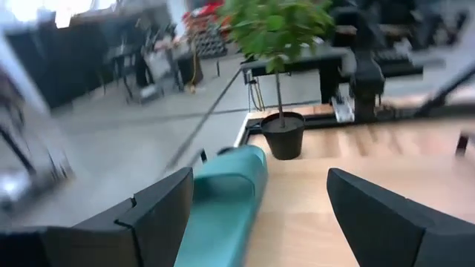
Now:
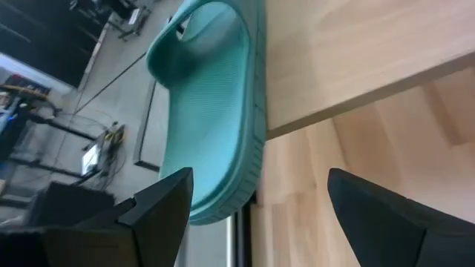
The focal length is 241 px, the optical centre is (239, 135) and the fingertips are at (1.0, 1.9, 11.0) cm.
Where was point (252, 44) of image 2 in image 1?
[253, 210]
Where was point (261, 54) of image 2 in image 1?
[254, 216]
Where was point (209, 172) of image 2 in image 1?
out of view
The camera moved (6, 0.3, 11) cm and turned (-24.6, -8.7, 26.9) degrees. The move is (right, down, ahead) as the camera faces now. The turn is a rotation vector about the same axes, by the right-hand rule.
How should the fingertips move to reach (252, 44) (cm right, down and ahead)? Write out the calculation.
Match in image 1: (253, 210)
Lens distortion: small
Corrected for the turn = (253, 210) rotated by (24.6, 8.7, -26.9) degrees = (297, 85)
Shift in x = 297 - 252 = 45 px
Pixels from centre = 297 - 239 = 58 px
Depth = (focal length * move right - pixels from centre * move ahead) / shift = (241 * 6 - 58 * 11) / 45 = (1446 - 638) / 45 = 808 / 45 = 18.0 cm
Right of the camera = (x - centre x) * depth / focal length = (252 - 239) * 18.0 / 241 = 1.0 cm
Down from the camera = (y - centre y) * depth / focal length = (44 - 135) * 18.0 / 241 = -6.8 cm
From the fingertips = (right, down, depth) - fingertips = (1.0, -6.8, 18.0) - (1.0, 1.9, 11.0) = (0.0, -8.7, 7.0) cm
Between the fingers? no
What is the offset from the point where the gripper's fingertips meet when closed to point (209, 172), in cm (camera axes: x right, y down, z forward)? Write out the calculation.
Match in image 1: out of view, so can't triangulate
Depth: about 14.5 cm
Right of the camera = (x - centre x) * depth / focal length = (209 - 239) * 14.5 / 241 = -1.8 cm
Down from the camera = (y - centre y) * depth / focal length = (172 - 135) * 14.5 / 241 = 2.2 cm
From the fingertips = (right, down, depth) - fingertips = (-1.8, 2.2, 14.5) - (1.0, 1.9, 11.0) = (-2.8, 0.3, 3.5) cm
Between the fingers? no
